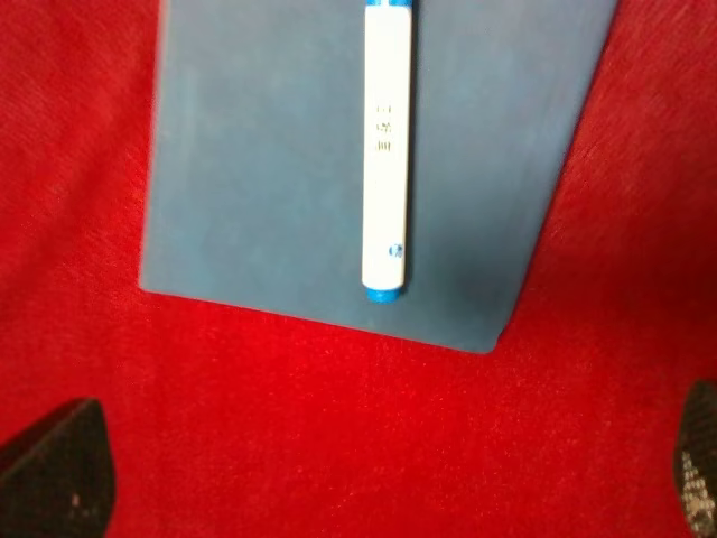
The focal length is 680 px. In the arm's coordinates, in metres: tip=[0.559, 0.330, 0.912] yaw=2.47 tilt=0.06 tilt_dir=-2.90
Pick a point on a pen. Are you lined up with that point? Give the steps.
Pen: pixel (388, 156)
Spot straight below the gripper: (357, 215)
Offset right in the image ~ 0.011 m
Offset up in the image ~ 0.026 m
Image right, in the arm's axes = (cos(yaw), sin(yaw)) = (cos(2.47), sin(2.47)) = (-0.783, 0.622)
Image up, in the arm's axes = (-sin(yaw), cos(yaw)) = (-0.622, -0.783)
Move = offset right * image right + offset up * image up = 0.011 * (-0.783, 0.622) + 0.026 * (-0.622, -0.783) = (-0.025, -0.014) m
New position = tip + move = (0.559, 0.330) + (-0.025, -0.014) = (0.534, 0.316) m
Distance to move = sqrt((-0.025)**2 + (-0.014)**2) = 0.029 m
Lined up (within 0.02 m)? 0.029 >= 0.02, so no
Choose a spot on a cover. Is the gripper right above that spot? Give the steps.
Cover: pixel (247, 167)
Spot straight below the gripper: (357, 215)
Offset right in the image ~ -0.041 m
Offset up in the image ~ 0.020 m
Image right, in the arm's axes = (cos(yaw), sin(yaw)) = (cos(2.47), sin(2.47)) = (-0.783, 0.622)
Image up, in the arm's axes = (-sin(yaw), cos(yaw)) = (-0.622, -0.783)
Move = offset right * image right + offset up * image up = -0.041 * (-0.783, 0.622) + 0.020 * (-0.622, -0.783) = (0.020, -0.041) m
New position = tip + move = (0.559, 0.330) + (0.020, -0.041) = (0.579, 0.289) m
Distance to move = sqrt(0.020**2 + (-0.041)**2) = 0.046 m
Lined up (within 0.02 m)? 0.046 >= 0.02, so no
